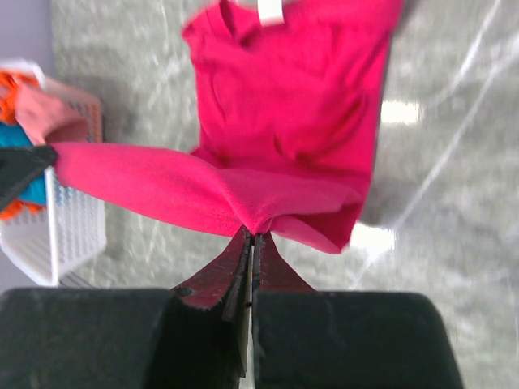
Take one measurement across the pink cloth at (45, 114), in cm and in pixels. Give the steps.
Real span ≈ 8.3 cm
Opposite edges: (15, 114), (79, 114)
Apparent span = 79 − 15 = 64 px
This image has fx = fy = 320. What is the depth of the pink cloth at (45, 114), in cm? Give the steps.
Distance from the camera = focal length × real span / apparent span = 320 × 8.3 / 64 = 41.5 cm
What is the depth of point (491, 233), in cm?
24.3
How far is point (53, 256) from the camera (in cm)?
48.6
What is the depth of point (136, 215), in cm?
52.0
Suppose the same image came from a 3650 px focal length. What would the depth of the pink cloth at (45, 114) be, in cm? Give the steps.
Distance from the camera = focal length × real span / apparent span = 3650 × 8.3 / 64 = 473.4 cm
